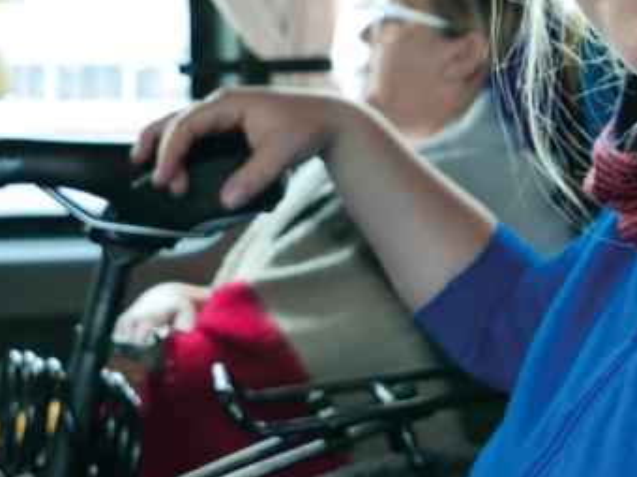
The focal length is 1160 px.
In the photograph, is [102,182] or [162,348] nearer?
[102,182]

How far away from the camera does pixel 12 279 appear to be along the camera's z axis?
2737 mm

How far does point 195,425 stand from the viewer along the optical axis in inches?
68.4

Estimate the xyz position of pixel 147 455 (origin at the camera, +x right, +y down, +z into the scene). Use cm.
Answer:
(-26, 32, 176)

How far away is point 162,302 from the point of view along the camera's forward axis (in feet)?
7.01

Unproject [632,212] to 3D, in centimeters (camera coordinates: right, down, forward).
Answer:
(20, -2, 78)

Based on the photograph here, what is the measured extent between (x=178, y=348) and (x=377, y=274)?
0.32m

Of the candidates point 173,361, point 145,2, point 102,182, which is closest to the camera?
point 102,182

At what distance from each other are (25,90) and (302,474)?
1639 millimetres

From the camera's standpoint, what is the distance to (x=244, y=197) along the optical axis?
3.57ft

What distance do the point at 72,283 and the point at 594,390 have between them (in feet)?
6.98

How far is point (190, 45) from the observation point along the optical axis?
2973 mm

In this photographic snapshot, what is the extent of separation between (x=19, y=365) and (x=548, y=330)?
0.64m

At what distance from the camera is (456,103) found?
2168mm

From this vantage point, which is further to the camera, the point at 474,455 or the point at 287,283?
the point at 287,283

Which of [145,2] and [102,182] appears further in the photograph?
[145,2]

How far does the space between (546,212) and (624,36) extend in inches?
47.8

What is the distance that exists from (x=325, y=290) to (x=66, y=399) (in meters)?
0.58

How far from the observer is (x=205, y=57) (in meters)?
2.96

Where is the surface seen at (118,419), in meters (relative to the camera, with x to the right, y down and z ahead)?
(-0.22, 0.20, 1.30)

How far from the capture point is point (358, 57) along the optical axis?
251 centimetres

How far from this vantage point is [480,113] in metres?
1.98

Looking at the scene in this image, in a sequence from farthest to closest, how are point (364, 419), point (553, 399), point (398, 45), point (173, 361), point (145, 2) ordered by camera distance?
1. point (145, 2)
2. point (398, 45)
3. point (173, 361)
4. point (364, 419)
5. point (553, 399)
